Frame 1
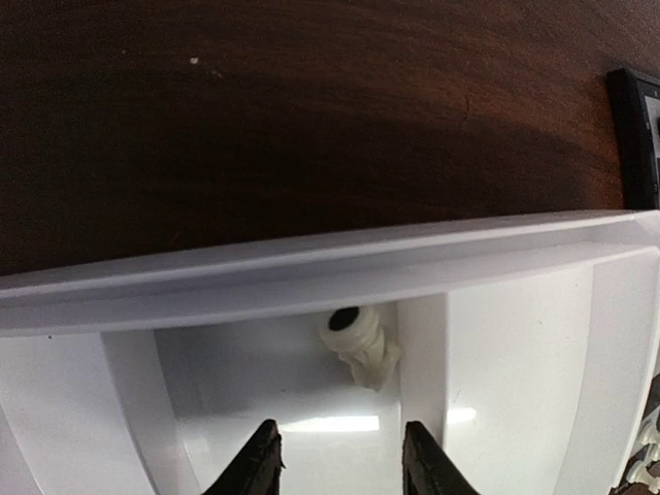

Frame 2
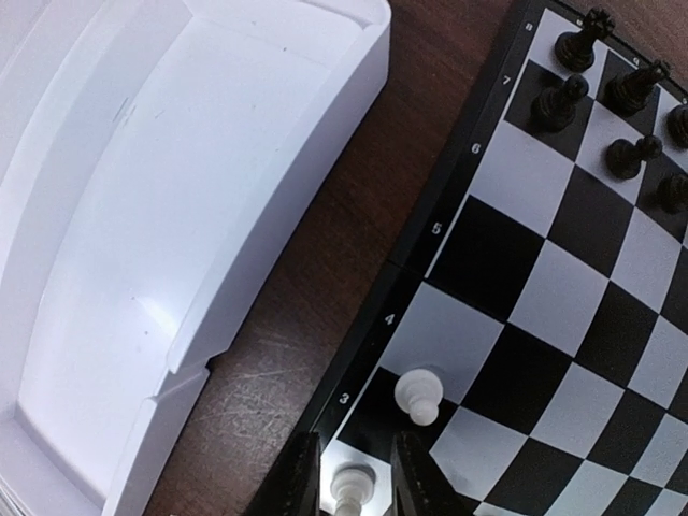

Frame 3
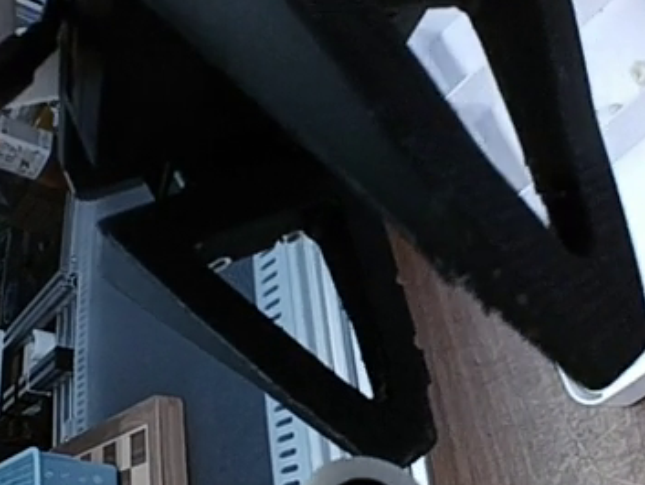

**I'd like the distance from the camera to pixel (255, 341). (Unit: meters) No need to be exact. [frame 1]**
0.10 m

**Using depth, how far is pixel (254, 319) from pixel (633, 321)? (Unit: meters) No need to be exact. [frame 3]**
0.07 m

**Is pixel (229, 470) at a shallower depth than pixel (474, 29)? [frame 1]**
yes

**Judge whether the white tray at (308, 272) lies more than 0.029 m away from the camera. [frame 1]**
yes

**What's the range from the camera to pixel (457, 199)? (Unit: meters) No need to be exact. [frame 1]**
0.11 m

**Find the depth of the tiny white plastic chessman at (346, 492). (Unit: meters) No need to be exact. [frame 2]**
0.11 m

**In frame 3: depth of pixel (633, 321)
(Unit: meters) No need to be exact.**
0.07 m

